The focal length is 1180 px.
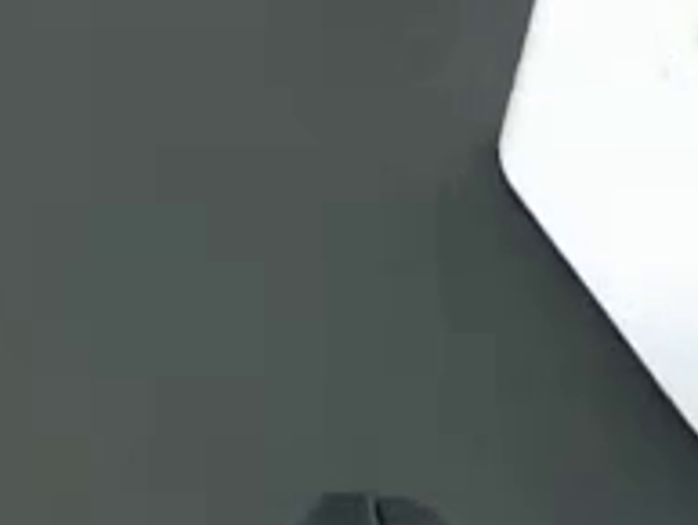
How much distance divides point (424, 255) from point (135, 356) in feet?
0.266

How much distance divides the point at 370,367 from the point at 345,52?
10.5cm

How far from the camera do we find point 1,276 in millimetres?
279

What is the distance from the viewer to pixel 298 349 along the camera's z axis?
0.931 ft

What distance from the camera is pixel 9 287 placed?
278 millimetres

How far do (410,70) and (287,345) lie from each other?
0.336ft

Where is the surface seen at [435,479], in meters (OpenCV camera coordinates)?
(0.019, 0.050, 0.271)

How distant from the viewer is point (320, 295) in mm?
294

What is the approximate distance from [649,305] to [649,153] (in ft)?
0.132

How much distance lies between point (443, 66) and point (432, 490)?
0.135 m

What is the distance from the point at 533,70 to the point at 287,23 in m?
0.083

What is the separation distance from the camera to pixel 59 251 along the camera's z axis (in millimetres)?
286

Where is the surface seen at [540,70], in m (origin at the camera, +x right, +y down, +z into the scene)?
(0.046, -0.046, 0.294)

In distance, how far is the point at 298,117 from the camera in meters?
0.326

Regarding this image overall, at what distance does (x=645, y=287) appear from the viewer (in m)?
0.285

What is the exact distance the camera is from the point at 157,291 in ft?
0.937

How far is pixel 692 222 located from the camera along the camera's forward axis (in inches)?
10.27

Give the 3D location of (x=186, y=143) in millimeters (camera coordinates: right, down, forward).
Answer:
(-44, -31, 314)
